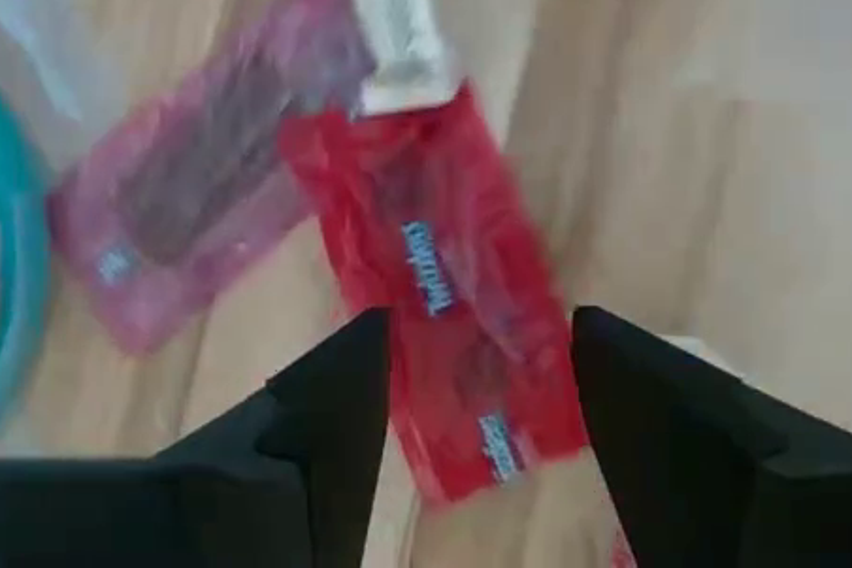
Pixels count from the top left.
Always grabbing the leftmost remaining item in view, which of the red packet near (438, 304) or the pink packet near (193, 189) gets picked second?
the red packet
Which horizontal direction in the camera image points from the pink packet near (193, 189) toward the red packet near (438, 304): left or right?
right
If the items were listed from top to bottom as they appear in the image, would the pink packet near (193, 189) come before the red packet near (438, 304)?
yes
If the items were numbered upward starting from the bottom of the picture, which of the pink packet near (193, 189) or the red packet near (438, 304) gets the smaller number?
the red packet
